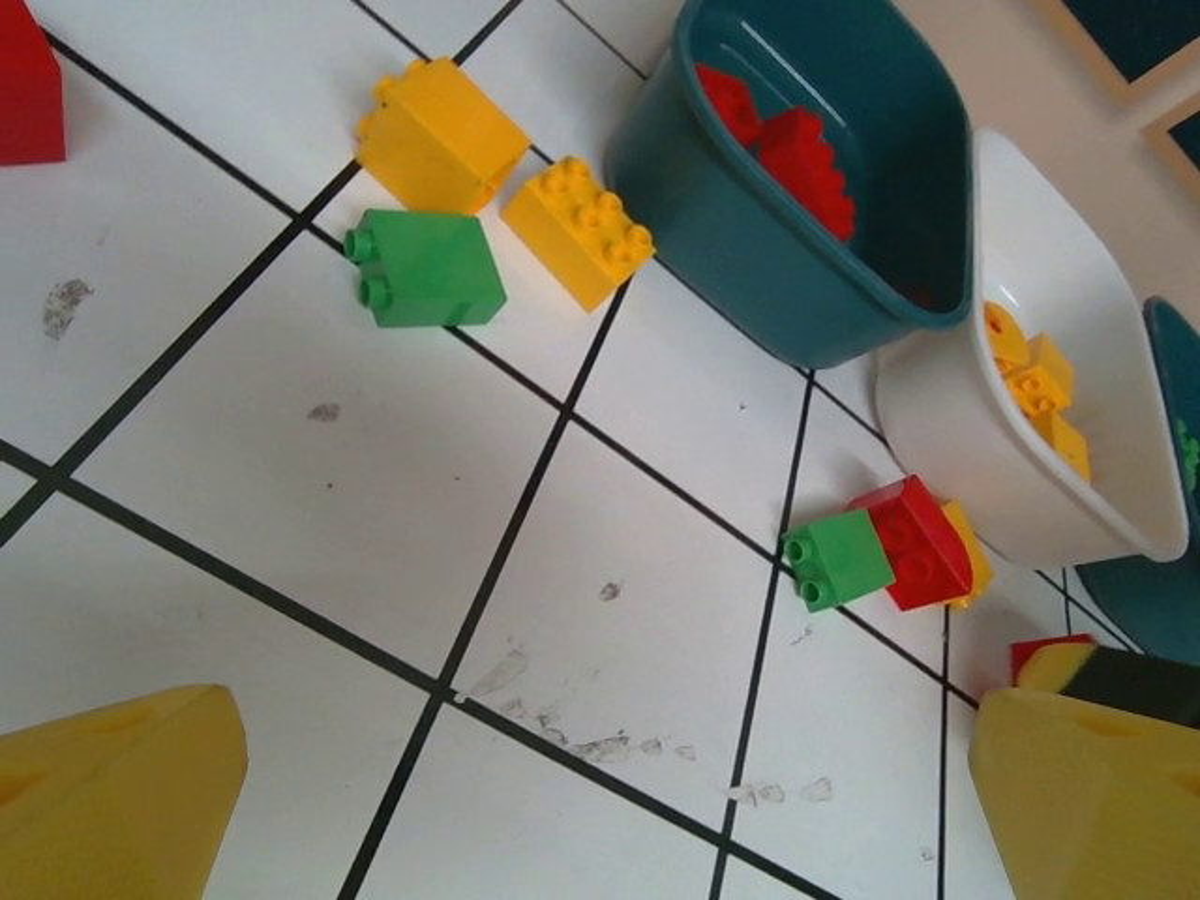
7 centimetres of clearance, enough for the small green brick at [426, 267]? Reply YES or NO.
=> YES
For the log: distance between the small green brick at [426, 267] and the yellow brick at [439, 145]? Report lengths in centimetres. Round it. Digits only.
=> 4
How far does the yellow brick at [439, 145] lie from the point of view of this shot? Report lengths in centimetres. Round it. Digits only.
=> 22
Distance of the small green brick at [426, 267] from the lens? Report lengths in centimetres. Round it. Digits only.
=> 22
